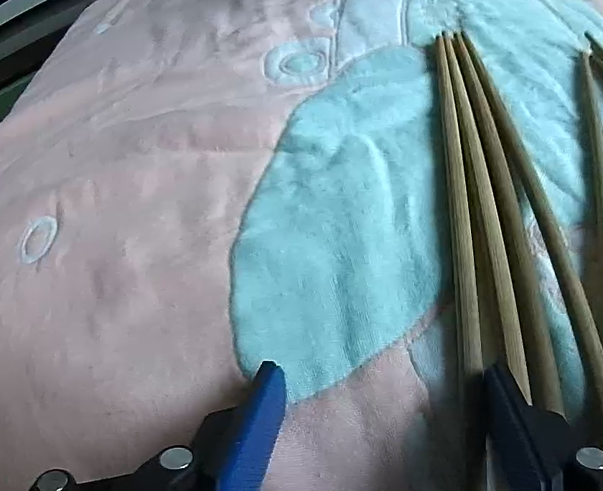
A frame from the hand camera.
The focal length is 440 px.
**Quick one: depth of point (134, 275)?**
16.6 cm

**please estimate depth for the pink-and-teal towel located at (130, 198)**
19.3 cm

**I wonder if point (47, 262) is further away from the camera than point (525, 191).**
Yes

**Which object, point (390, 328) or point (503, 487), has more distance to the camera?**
Point (390, 328)

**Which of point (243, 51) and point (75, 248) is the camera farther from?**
Point (243, 51)

